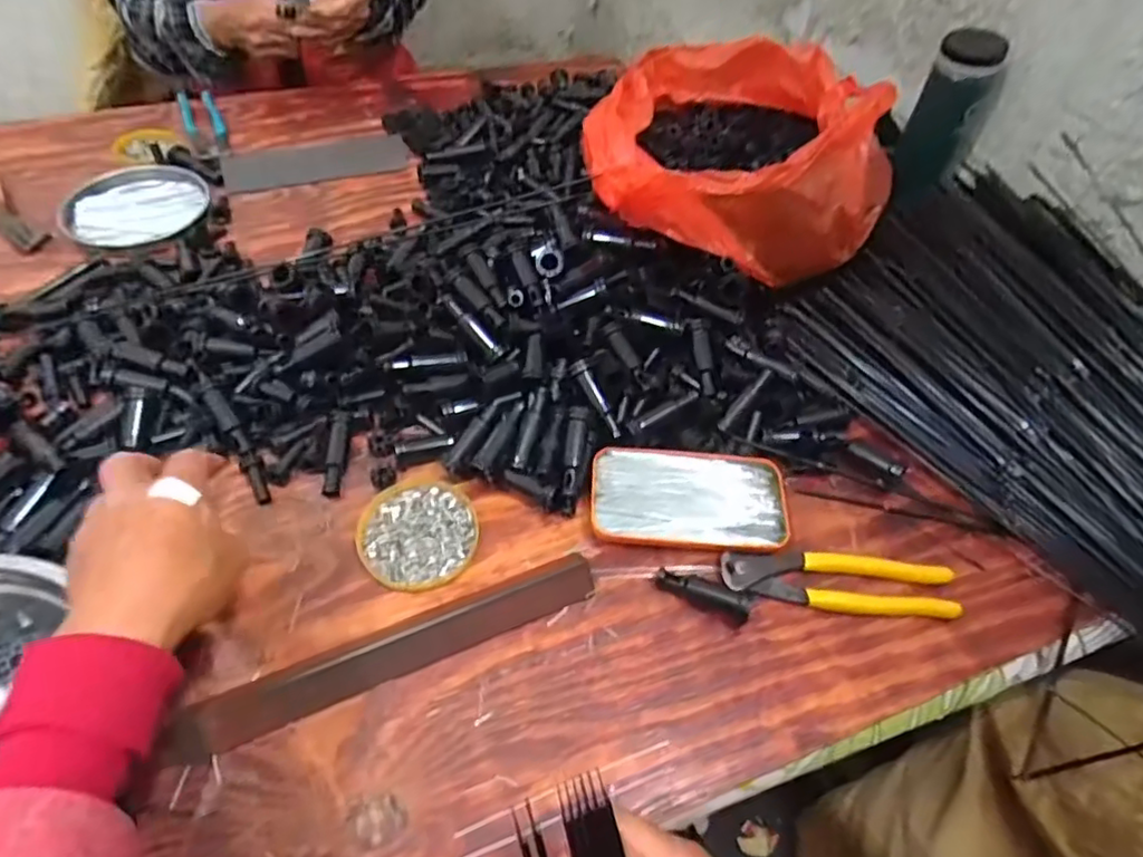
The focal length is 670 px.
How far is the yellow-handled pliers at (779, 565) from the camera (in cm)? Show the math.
Edge pixels: (721, 578), (959, 603)
Actual size across the view ≈ 17.1 cm
Size in pixels = √((959 - 721)² + (603 - 578)²) = 239 px
Depth = focal length × actual size / size in pixels = 670 × 17.1 / 239 = 47.9 cm
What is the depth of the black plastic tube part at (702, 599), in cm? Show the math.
Edge pixels: (656, 572), (749, 616)
Actual size across the view ≈ 7.1 cm
Size in pixels = √((749 - 656)² + (616 - 572)²) = 103 px
Depth = focal length × actual size / size in pixels = 670 × 7.1 / 103 = 46.2 cm
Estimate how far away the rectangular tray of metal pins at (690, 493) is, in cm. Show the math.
Edge pixels: (590, 492), (788, 507)
Actual size across the view ≈ 14.9 cm
Size in pixels = √((788 - 590)² + (507 - 492)²) = 199 px
Depth = focal length × actual size / size in pixels = 670 × 14.9 / 199 = 50.2 cm
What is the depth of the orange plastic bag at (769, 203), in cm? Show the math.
Edge pixels: (583, 158), (889, 158)
Actual size across the view ≈ 28.7 cm
Size in pixels = 889 - 583 = 306 px
Depth = focal length × actual size / size in pixels = 670 × 28.7 / 306 = 62.8 cm
